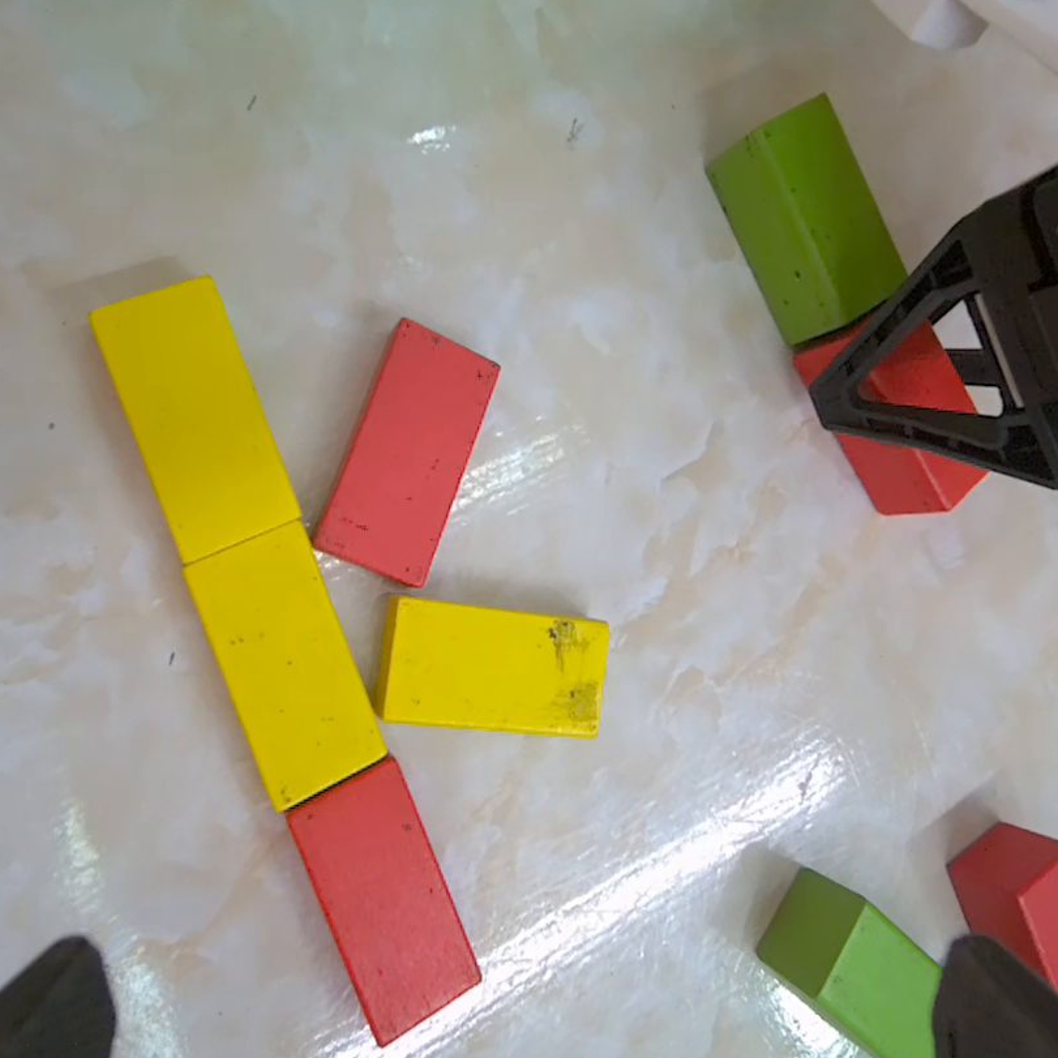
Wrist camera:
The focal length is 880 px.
object width the yellow block near column 176, row 369 (inches) = 1.1
